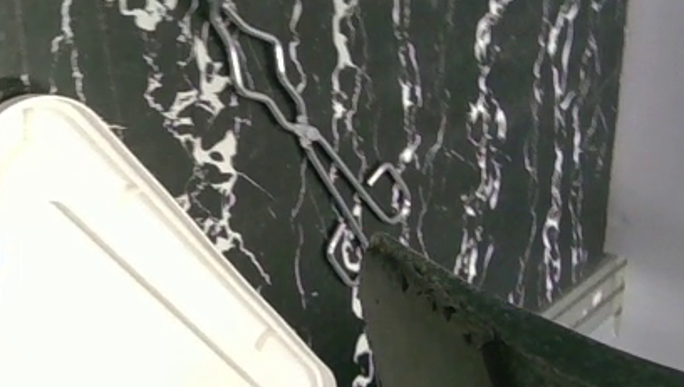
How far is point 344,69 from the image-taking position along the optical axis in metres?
0.419

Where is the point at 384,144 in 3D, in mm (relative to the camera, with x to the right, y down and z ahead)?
(24, -31, 467)

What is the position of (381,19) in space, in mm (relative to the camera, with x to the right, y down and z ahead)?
(21, -102, 435)

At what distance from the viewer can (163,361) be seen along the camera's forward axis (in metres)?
0.354

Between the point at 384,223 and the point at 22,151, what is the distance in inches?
10.61

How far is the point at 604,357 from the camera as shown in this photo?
9.2cm

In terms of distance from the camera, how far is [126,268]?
32.2cm

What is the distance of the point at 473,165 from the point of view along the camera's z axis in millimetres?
558

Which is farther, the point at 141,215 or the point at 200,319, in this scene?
the point at 200,319

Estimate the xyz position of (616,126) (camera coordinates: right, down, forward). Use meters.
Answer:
(0.250, -0.065, 0.747)

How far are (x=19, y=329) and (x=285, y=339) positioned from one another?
16.7cm

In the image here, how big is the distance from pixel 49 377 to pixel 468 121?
1.127 ft

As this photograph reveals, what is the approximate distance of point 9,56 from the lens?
259mm

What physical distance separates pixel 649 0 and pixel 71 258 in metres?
0.607

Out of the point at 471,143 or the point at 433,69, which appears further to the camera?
the point at 471,143

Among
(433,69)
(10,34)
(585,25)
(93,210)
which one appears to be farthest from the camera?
(585,25)

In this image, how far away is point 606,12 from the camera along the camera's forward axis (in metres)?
0.676

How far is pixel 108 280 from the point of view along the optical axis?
316mm

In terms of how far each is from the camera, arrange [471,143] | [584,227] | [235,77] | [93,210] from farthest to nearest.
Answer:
[584,227] > [471,143] > [235,77] > [93,210]

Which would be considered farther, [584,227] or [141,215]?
[584,227]

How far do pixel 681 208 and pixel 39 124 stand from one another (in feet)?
2.178

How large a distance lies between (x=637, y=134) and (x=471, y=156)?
279 millimetres

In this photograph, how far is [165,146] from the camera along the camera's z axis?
1.085ft
